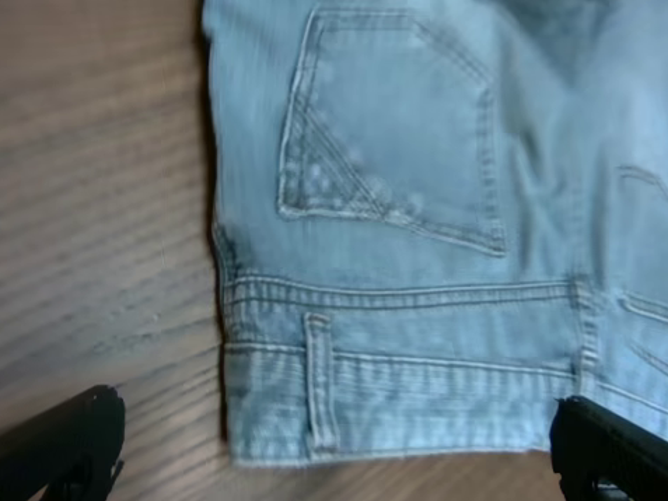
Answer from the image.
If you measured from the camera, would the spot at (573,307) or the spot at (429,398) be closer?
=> the spot at (429,398)
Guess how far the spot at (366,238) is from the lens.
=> 8.6 inches
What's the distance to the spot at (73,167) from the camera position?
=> 6.7 inches
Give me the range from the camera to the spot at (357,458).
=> 7.1 inches
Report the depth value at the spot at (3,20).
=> 6.9 inches
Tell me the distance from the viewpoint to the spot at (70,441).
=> 3.1 inches
